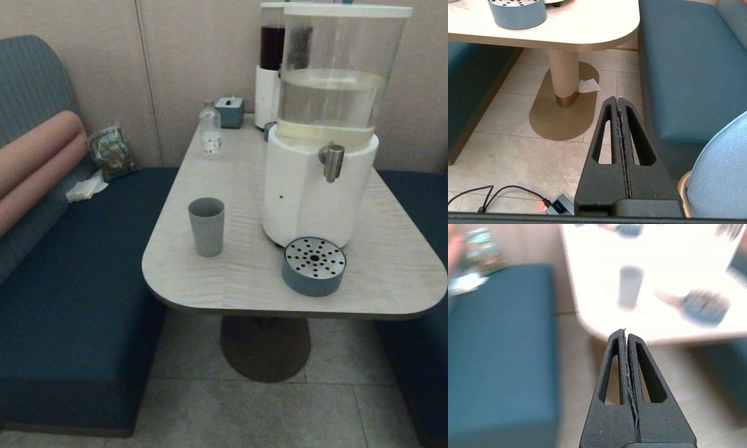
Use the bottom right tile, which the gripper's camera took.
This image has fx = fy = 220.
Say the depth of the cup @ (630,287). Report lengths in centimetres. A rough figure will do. 61 cm
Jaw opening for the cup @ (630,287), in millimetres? 57 mm
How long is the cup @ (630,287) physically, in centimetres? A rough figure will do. 12 cm
